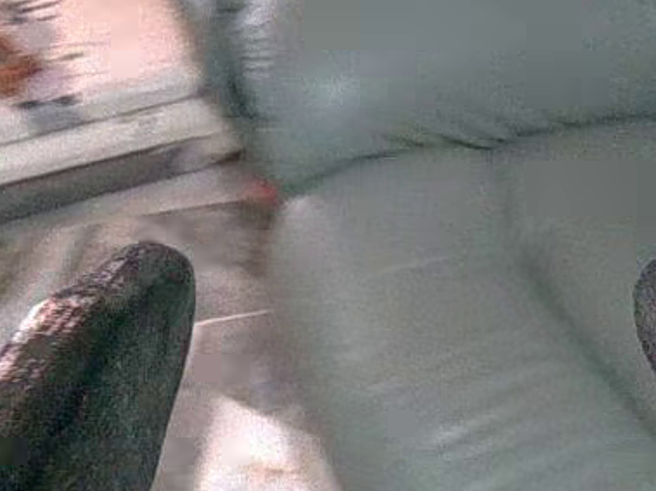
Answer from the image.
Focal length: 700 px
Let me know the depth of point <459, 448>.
I'd estimate 50.0 cm.
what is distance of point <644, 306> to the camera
Point <644, 306> sits about 10.0 cm away.
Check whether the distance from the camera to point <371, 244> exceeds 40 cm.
yes
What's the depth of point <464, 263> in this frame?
Point <464, 263> sits about 61.7 cm away.
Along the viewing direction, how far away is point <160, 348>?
The camera is 8.9 cm from point <160, 348>.
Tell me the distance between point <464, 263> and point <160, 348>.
Somewhere around 54.7 cm.
